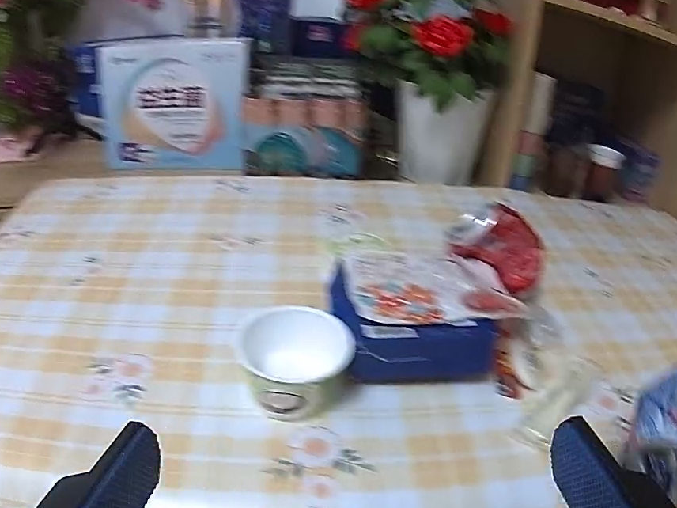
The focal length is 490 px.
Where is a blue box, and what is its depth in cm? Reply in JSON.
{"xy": [387, 351], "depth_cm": 37.4}
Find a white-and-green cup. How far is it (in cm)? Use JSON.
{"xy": [296, 355], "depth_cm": 40.0}
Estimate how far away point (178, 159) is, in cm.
83.5
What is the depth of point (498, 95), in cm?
77.7
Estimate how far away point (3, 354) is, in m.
0.372
